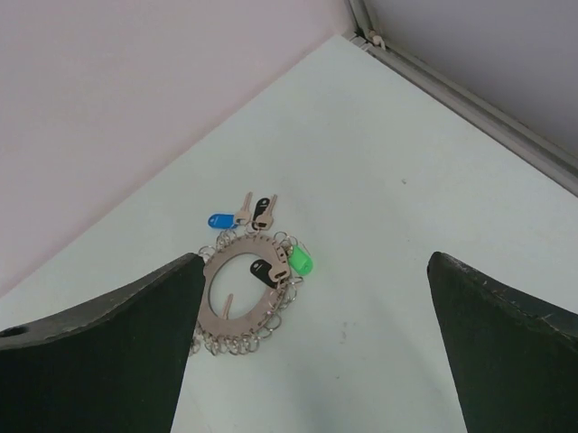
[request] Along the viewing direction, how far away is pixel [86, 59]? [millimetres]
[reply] Approx. 531 millimetres.
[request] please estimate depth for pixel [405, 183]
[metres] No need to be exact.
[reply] Approx. 0.44 metres.
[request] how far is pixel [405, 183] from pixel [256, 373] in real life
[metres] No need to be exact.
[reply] Approx. 0.27 metres.
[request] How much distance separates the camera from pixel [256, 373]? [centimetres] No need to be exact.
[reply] Approx. 41 centimetres.
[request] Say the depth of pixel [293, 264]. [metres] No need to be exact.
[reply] Approx. 0.45 metres.
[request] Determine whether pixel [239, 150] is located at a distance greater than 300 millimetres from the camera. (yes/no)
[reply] Yes.
